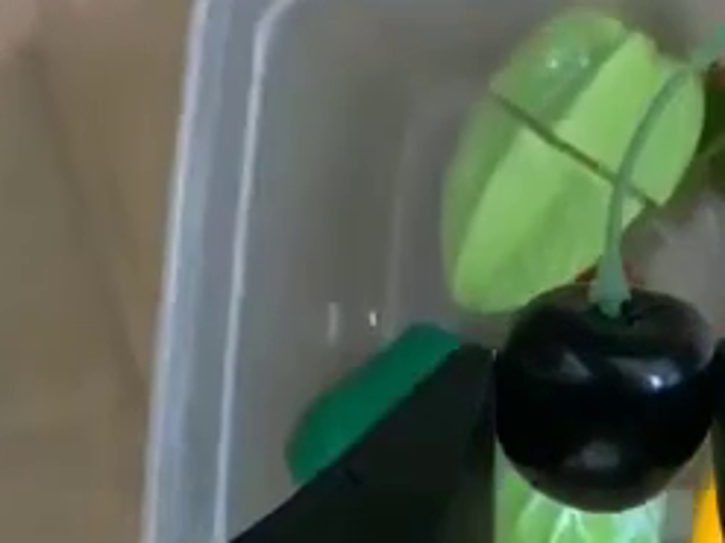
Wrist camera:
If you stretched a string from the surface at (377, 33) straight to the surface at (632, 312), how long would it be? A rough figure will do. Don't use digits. Sixteen centimetres.
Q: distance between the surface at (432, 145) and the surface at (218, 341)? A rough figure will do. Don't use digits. Nine centimetres.
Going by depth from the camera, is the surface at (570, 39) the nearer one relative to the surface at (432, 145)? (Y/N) Y.
